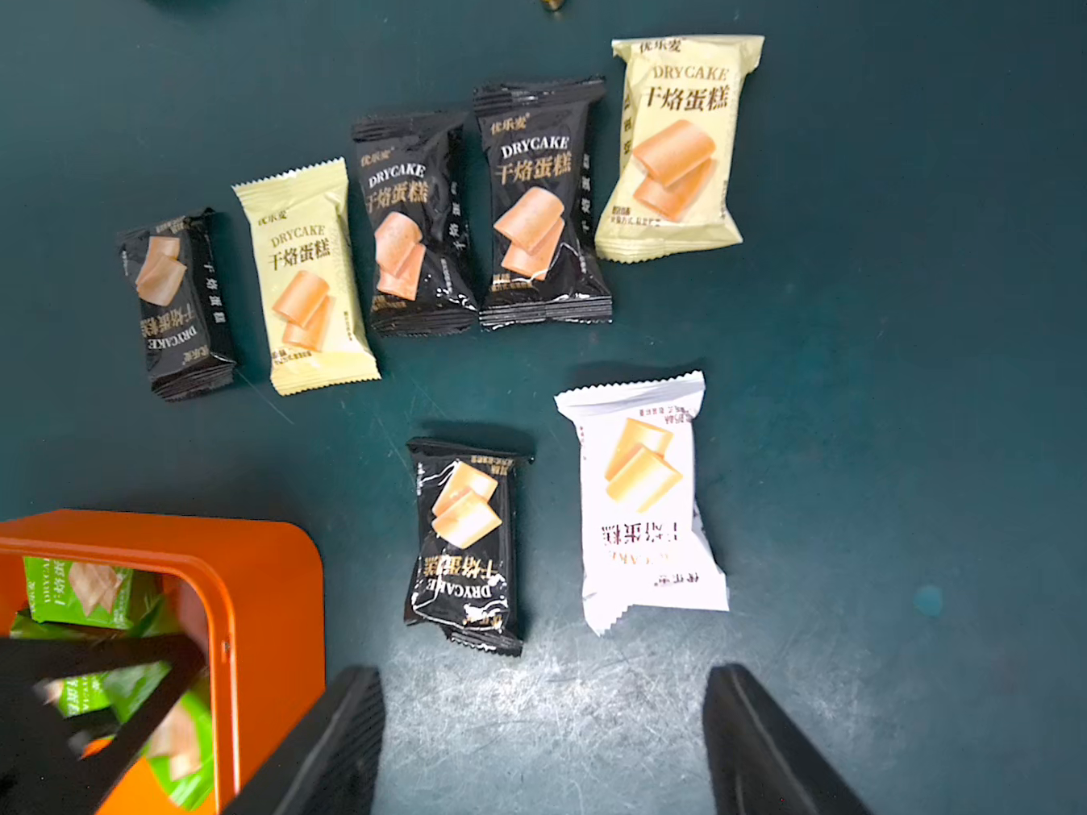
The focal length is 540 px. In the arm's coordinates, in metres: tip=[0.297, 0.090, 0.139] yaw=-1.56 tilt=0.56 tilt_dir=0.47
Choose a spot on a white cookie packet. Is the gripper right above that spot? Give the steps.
White cookie packet: pixel (651, 562)
Going straight down, the gripper lands at: (602, 553)
Gap right in the picture ≈ 0.018 m
Gap up in the picture ≈ -0.002 m
Picture right, in the arm's axes = (cos(yaw), sin(yaw)) = (cos(-1.56), sin(-1.56)) = (0.011, -1.000)
Picture up, in the arm's axes = (-sin(yaw), cos(yaw)) = (1.000, 0.011)
Move = gap right × picture right + gap up × picture up = 0.018 × (0.011, -1.000) + (-0.002) × (1.000, 0.011) = (-0.002, -0.018) m
Target = tip + move = (0.297, 0.090) + (-0.002, -0.018) = (0.295, 0.072) m
Length of the move = √((-0.002)² + (-0.018)²) = 0.018 m
Lined up (within 0.02 m)? 0.018 < 0.02, so yes
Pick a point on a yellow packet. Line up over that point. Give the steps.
Yellow packet: pixel (296, 206)
Going straight down, the gripper lands at: (602, 553)
Gap right in the picture ≈ -0.137 m
Gap up in the picture ≈ 0.137 m
Picture right, in the arm's axes = (cos(yaw), sin(yaw)) = (cos(-1.56), sin(-1.56)) = (0.011, -1.000)
Picture up, in the arm's axes = (-sin(yaw), cos(yaw)) = (1.000, 0.011)
Move = gap right × picture right + gap up × picture up = -0.137 × (0.011, -1.000) + 0.137 × (1.000, 0.011) = (0.135, 0.139) m
Target = tip + move = (0.297, 0.090) + (0.135, 0.139) = (0.432, 0.229) m
Length of the move = √(0.135² + 0.139²) = 0.194 m
Lined up before moving (within 0.02 m)? 0.194 ≥ 0.02, so no
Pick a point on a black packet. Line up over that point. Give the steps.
Black packet: pixel (532, 118)
Going straight down, the gripper lands at: (602, 553)
Gap right in the picture ≈ -0.026 m
Gap up in the picture ≈ 0.158 m
Picture right, in the arm's axes = (cos(yaw), sin(yaw)) = (cos(-1.56), sin(-1.56)) = (0.011, -1.000)
Picture up, in the arm's axes = (-sin(yaw), cos(yaw)) = (1.000, 0.011)
Move = gap right × picture right + gap up × picture up = -0.026 × (0.011, -1.000) + 0.158 × (1.000, 0.011) = (0.158, 0.028) m
Target = tip + move = (0.297, 0.090) + (0.158, 0.028) = (0.455, 0.118) m
Length of the move = √(0.158² + 0.028²) = 0.160 m
Lined up before moving (within 0.02 m)? 0.160 ≥ 0.02, so no
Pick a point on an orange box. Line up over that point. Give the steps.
Orange box: pixel (247, 565)
Going straight down, the gripper lands at: (602, 553)
Gap right in the picture ≈ -0.142 m
Gap up in the picture ≈ -0.008 m
Picture right, in the arm's axes = (cos(yaw), sin(yaw)) = (cos(-1.56), sin(-1.56)) = (0.011, -1.000)
Picture up, in the arm's axes = (-sin(yaw), cos(yaw)) = (1.000, 0.011)
Move = gap right × picture right + gap up × picture up = -0.142 × (0.011, -1.000) + (-0.008) × (1.000, 0.011) = (-0.010, 0.142) m
Target = tip + move = (0.297, 0.090) + (-0.010, 0.142) = (0.287, 0.232) m
Length of the move = √((-0.010)² + 0.142²) = 0.142 m
Lined up before moving (within 0.02 m)? 0.142 ≥ 0.02, so no
